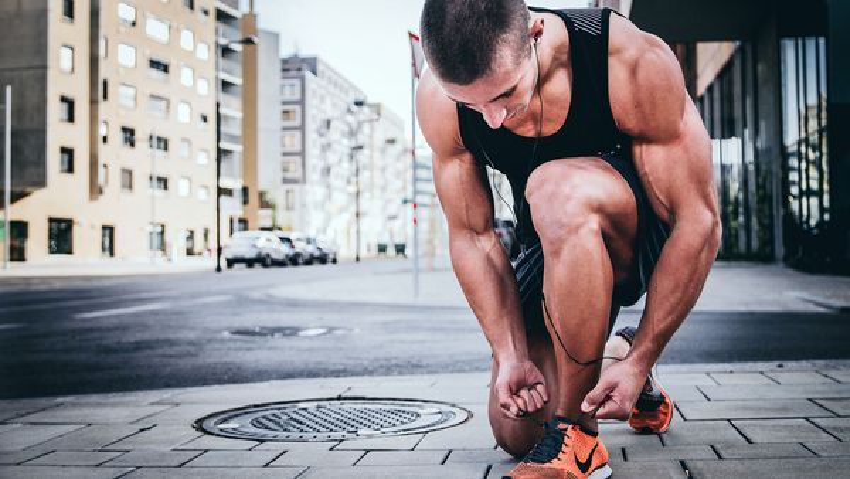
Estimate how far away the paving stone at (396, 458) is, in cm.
278.5
